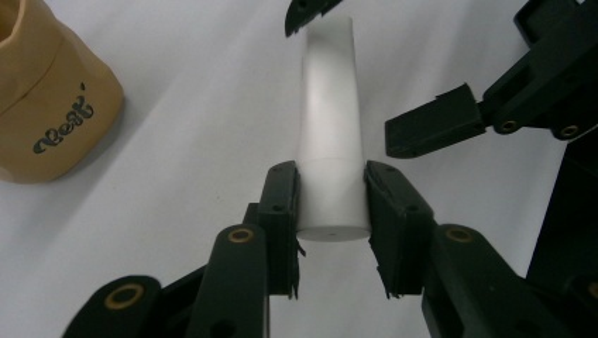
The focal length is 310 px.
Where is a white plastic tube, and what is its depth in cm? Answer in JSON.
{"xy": [333, 221], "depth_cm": 7.7}
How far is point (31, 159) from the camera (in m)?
0.15
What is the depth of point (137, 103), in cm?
19.0
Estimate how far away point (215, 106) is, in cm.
19.3
